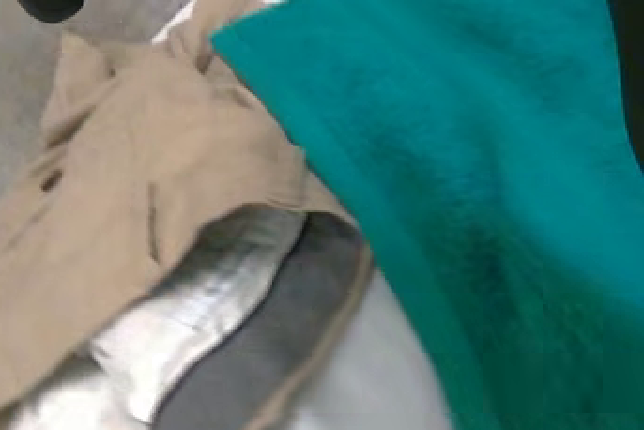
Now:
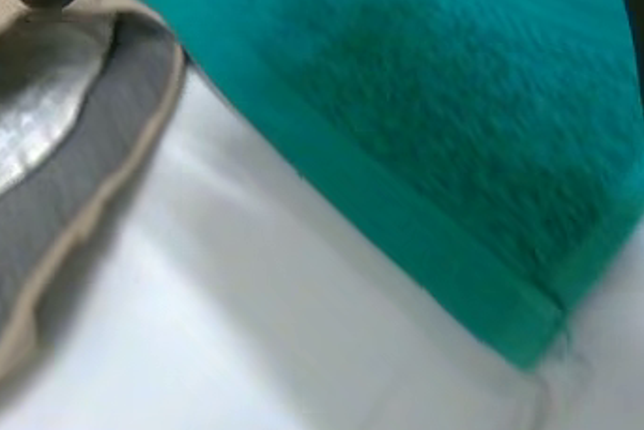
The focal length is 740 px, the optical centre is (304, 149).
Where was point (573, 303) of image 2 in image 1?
out of view
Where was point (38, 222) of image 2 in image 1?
[231, 402]
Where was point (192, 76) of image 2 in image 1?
[375, 283]
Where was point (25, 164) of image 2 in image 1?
[221, 331]
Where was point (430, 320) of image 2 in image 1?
out of view
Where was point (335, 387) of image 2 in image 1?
out of view
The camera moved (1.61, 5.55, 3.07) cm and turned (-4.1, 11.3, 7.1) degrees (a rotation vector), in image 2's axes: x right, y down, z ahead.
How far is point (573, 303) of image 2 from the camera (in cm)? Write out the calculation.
Match in image 1: out of view, so can't triangulate
Depth ≈ 15.5 cm
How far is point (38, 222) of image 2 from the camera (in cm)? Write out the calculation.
Match in image 1: (231, 402)
Lens distortion: small
Without the rotation = (231, 402) rotated by (4.1, -11.3, -7.1) degrees = (112, 368)
Disparity in y = 368 − 222 = 146 px
Pixels from centre = 368 − 149 = 219 px
Depth = (focal length × move down − pixels from centre × move ahead) / disparity = (740 × 5.55 − 219 × 3.07) / 146 = (4107 − 672.33) / 146 = 3434.67 / 146 = 23.5 cm
